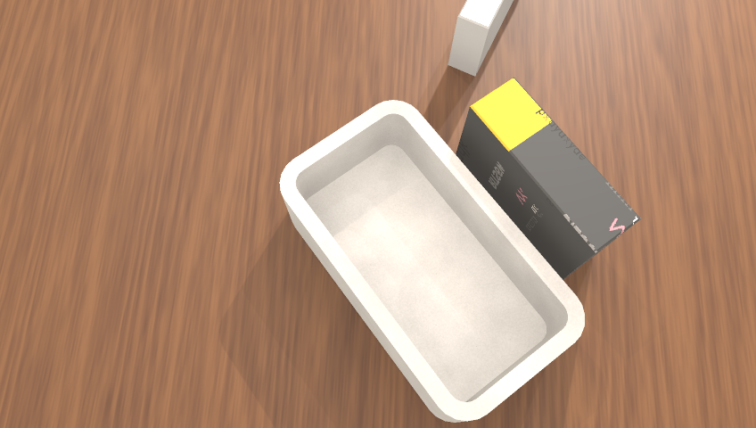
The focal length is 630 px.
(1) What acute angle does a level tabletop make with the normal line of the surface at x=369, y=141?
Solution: 0°
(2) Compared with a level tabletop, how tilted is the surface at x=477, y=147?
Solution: 90°
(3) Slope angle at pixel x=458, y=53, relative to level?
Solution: 90°
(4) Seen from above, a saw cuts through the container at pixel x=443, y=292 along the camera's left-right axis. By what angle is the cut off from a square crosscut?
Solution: 38°
